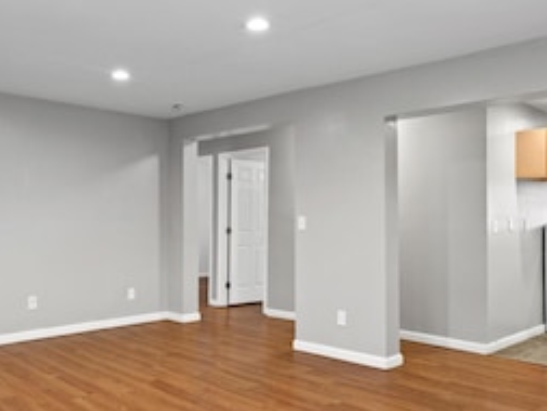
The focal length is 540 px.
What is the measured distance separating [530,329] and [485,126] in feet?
7.42

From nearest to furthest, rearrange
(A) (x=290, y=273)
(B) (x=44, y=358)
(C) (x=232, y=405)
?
(C) (x=232, y=405), (B) (x=44, y=358), (A) (x=290, y=273)

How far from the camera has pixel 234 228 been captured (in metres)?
7.70

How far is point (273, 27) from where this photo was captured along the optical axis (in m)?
3.57

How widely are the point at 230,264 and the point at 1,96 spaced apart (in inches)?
149

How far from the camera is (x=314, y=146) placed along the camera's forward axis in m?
5.13

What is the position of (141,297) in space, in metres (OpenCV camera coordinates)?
(-1.63, 1.14, 6.46)

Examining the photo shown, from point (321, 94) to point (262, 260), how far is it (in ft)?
12.1

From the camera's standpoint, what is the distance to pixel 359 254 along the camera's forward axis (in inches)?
188

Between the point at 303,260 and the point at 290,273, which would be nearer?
the point at 303,260

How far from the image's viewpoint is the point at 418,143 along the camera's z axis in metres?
5.82

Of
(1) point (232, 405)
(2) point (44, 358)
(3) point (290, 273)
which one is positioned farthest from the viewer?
(3) point (290, 273)

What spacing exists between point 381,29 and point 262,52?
0.92m

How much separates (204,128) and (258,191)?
2.17 meters

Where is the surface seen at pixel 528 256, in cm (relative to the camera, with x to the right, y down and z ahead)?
(269, 57, 597)

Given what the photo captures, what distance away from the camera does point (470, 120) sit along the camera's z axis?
5432mm

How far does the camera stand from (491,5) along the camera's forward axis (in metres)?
3.24

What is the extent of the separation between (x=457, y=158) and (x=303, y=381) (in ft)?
8.99

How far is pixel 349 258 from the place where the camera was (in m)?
4.85

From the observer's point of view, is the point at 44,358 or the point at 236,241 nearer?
the point at 44,358

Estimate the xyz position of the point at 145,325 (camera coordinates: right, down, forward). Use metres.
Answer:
(-1.54, 1.44, 6.29)

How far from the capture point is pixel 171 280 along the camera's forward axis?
6685 mm

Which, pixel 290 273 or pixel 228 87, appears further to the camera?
pixel 290 273
